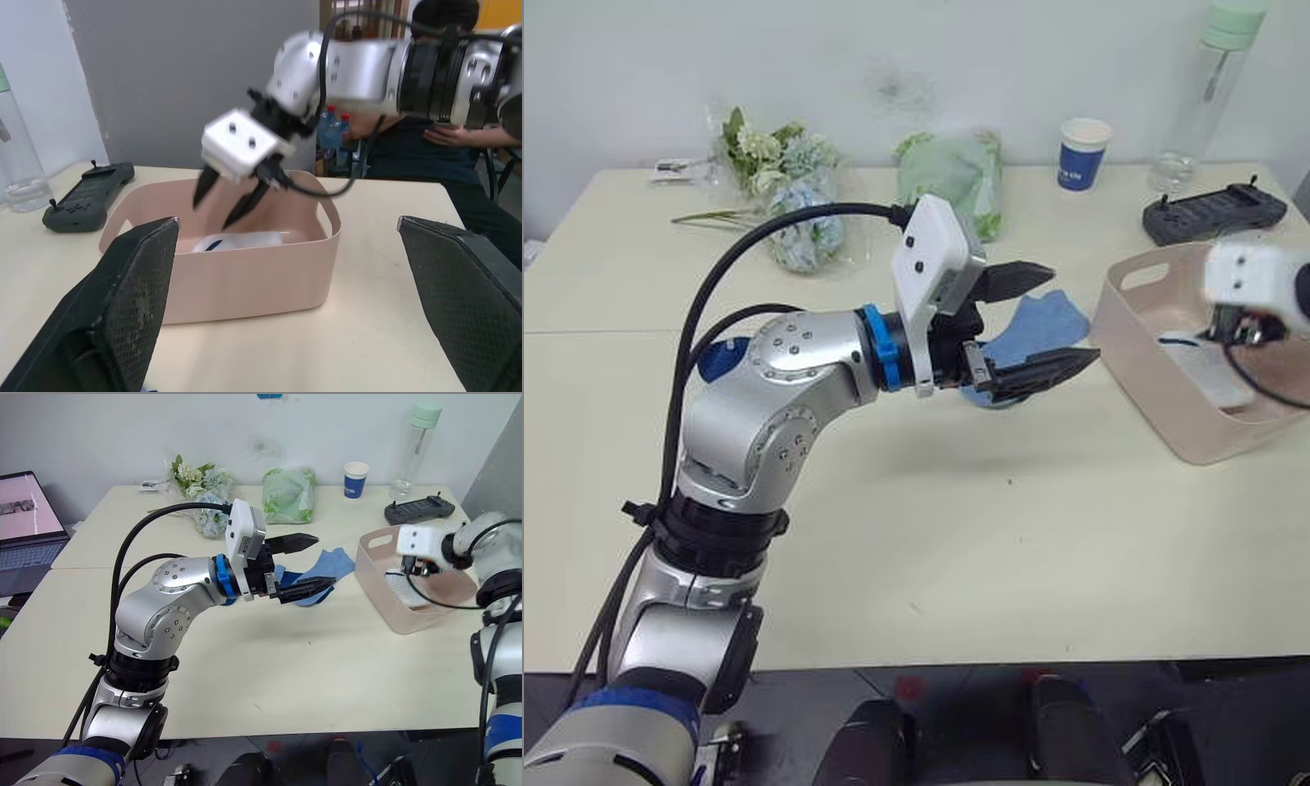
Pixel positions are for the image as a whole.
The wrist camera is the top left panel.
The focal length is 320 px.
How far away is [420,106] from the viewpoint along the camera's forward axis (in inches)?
10.35

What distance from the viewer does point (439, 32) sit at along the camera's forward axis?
0.246 meters

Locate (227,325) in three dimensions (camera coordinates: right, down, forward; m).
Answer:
(-0.032, 0.131, 0.324)

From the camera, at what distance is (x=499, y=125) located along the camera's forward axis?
0.248 m

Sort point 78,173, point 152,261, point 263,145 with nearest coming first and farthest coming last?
point 152,261
point 263,145
point 78,173

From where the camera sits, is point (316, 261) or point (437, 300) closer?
point (437, 300)

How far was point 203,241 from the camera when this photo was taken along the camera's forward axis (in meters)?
0.438

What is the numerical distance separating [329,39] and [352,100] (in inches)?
2.09

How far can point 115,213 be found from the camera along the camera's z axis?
34.8cm

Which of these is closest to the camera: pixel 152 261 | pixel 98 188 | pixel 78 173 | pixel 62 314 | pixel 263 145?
pixel 62 314

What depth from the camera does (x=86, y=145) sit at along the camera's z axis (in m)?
0.785

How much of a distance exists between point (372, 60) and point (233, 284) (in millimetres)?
230

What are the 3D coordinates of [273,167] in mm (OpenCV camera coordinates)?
(10, -21, 252)

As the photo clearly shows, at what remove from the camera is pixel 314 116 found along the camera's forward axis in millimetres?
292

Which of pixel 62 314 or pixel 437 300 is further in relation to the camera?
pixel 437 300

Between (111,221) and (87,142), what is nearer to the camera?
(111,221)

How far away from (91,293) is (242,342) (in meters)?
0.275

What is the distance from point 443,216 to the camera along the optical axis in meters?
0.476

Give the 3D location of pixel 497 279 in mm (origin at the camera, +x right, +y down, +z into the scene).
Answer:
(46, 16, 61)

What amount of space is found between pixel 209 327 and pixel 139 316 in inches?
10.93

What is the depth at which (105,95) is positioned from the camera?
773mm

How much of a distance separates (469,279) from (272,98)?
0.237m
